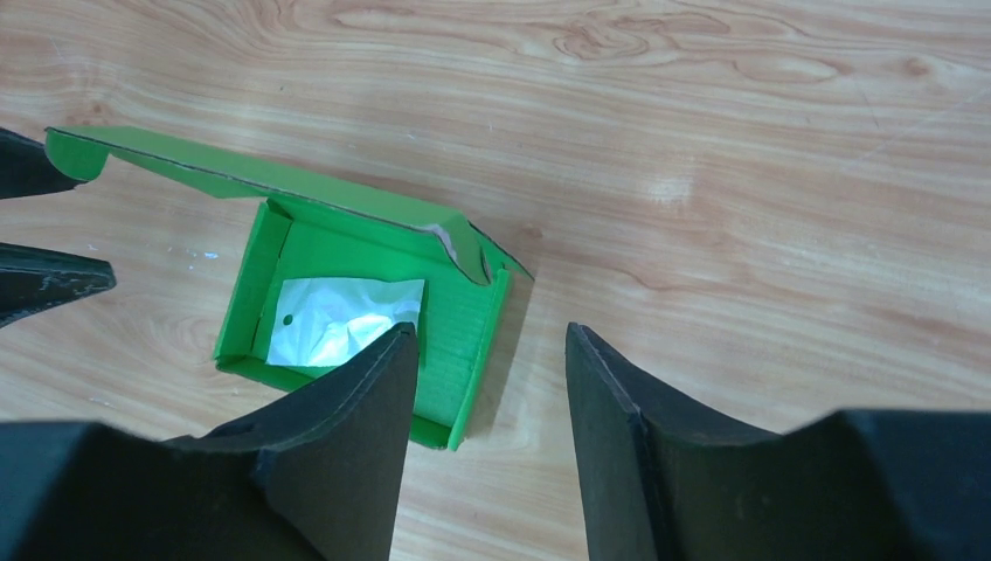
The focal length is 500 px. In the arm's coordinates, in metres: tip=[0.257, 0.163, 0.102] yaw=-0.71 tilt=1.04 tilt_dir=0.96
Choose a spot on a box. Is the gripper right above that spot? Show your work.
Box: pixel (339, 228)
Going straight down, the gripper lands at: (514, 345)
Offset right in the image ≈ -0.087 m
Offset up in the image ≈ 0.058 m
Image right, in the arm's axes = (cos(yaw), sin(yaw)) = (cos(-0.71), sin(-0.71)) = (0.758, -0.652)
Image up, in the arm's axes = (-sin(yaw), cos(yaw)) = (0.652, 0.758)
Move = offset right * image right + offset up * image up = -0.087 * (0.758, -0.652) + 0.058 * (0.652, 0.758) = (-0.028, 0.101) m
New position = tip + move = (0.257, 0.163) + (-0.028, 0.101) = (0.229, 0.264) m
Distance to move = sqrt((-0.028)^2 + 0.101^2) = 0.105 m
Lined up (within 0.02 m)? 0.105 >= 0.02, so no
